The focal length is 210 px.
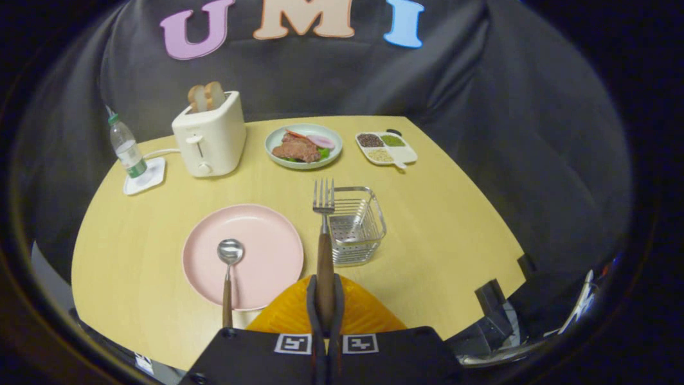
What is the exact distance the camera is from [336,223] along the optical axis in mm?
370

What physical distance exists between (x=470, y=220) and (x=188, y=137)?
64.8 cm

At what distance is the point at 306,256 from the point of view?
1.070ft

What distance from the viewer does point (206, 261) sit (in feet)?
0.90

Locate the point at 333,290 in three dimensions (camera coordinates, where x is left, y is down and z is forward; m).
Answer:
(0.004, 0.069, 0.117)

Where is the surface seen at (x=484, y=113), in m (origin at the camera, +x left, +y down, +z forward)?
(-0.588, -0.369, 0.655)

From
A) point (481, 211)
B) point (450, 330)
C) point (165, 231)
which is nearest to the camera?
point (450, 330)

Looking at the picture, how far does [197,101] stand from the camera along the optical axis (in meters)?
0.34

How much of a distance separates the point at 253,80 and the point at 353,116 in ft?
1.31

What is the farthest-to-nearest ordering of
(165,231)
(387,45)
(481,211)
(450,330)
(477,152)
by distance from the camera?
(477,152) > (387,45) > (481,211) > (165,231) > (450,330)

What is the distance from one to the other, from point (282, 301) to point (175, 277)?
0.30 m

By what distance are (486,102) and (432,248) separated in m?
0.72

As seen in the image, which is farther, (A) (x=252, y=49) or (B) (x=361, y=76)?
(B) (x=361, y=76)

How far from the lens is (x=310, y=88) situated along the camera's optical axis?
0.66m

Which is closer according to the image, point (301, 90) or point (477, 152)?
point (301, 90)

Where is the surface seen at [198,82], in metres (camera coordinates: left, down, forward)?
(0.483, -0.442, 0.501)

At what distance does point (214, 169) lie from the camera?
1.288 feet

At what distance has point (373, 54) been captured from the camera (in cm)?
58.5

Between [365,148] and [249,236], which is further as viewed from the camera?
[365,148]

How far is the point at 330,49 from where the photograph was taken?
54.7 centimetres

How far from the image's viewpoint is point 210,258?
280 millimetres

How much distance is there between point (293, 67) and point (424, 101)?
543 mm

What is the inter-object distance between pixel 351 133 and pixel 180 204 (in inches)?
21.09
